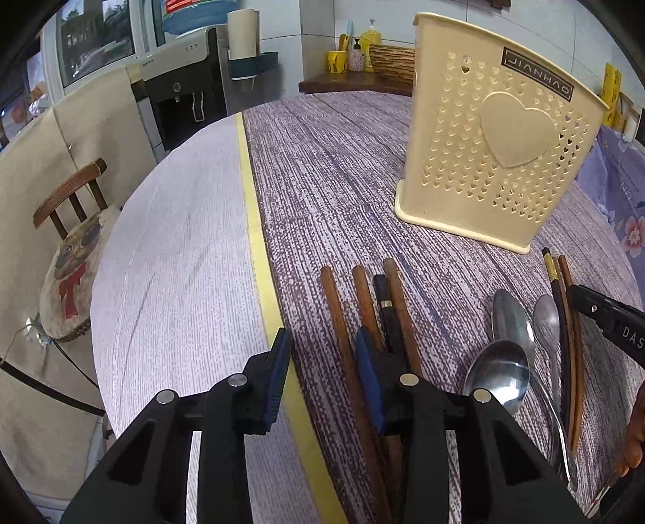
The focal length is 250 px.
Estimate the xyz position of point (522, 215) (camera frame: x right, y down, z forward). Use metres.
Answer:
(0.153, -0.043, 0.140)

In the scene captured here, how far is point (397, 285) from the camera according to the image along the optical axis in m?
0.143

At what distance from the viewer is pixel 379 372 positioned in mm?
81

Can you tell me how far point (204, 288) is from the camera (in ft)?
0.488

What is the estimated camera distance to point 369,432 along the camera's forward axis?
0.319ft

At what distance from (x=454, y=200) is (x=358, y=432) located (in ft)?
0.529

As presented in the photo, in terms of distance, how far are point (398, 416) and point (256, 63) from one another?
31.31 inches

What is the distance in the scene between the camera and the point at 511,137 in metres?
0.101

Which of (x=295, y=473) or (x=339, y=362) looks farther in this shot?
(x=339, y=362)

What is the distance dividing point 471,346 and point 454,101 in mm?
142

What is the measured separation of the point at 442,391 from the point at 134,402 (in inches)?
6.29

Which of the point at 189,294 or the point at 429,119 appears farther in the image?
the point at 189,294

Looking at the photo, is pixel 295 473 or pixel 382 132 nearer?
pixel 295 473

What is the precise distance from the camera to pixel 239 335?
0.426 feet

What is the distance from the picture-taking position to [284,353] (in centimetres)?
10.0

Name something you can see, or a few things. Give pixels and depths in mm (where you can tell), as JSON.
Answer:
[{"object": "cream perforated utensil holder", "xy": [500, 161], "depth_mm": 118}, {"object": "wooden chair", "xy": [71, 197]}, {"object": "yellow tape strip", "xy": [259, 241], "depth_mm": 173}]

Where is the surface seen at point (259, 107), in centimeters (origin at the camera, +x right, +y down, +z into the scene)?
(-12.7, -32.3, 40.0)

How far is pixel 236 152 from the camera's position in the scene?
266 mm
